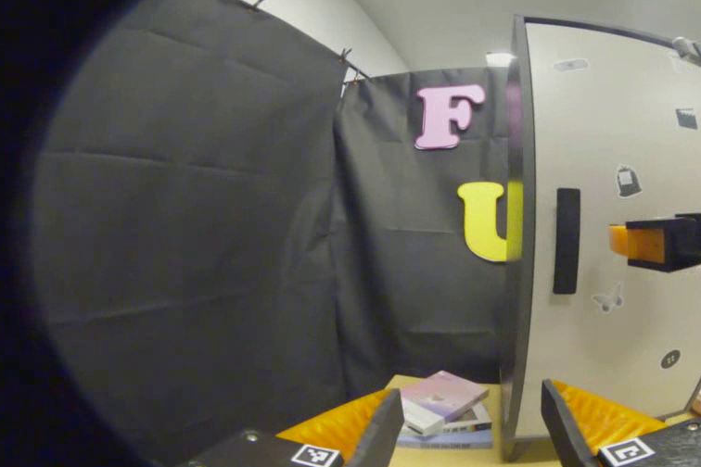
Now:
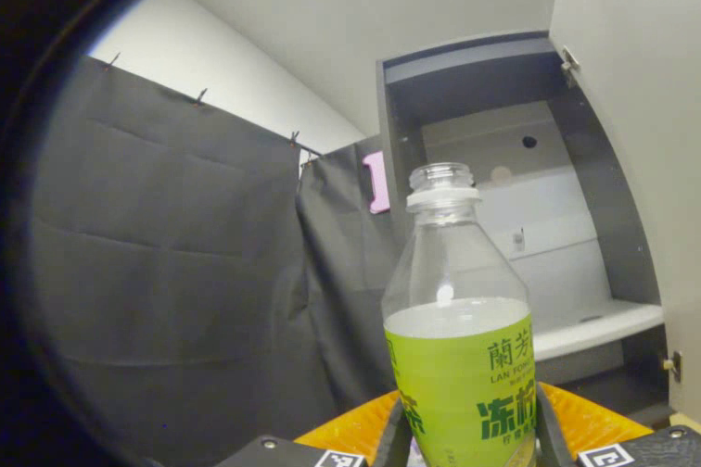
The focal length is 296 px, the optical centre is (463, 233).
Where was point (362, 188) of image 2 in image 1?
[410, 120]
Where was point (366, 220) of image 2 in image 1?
[409, 153]
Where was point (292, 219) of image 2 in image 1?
[327, 139]
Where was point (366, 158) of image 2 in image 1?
[422, 91]
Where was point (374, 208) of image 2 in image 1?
[420, 144]
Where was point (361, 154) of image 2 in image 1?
[416, 85]
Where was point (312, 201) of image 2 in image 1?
[352, 123]
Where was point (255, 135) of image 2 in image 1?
[304, 44]
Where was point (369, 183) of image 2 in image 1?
[420, 117]
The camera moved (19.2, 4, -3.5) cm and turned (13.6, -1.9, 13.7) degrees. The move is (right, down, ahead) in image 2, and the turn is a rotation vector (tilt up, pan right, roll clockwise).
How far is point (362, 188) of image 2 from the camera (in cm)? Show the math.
Match in image 1: (410, 120)
Lens distortion: too large to triangulate
Estimated depth: about 126.6 cm
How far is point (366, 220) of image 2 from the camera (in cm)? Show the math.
Match in image 1: (409, 153)
Lens distortion: too large to triangulate
Estimated depth: about 119.0 cm
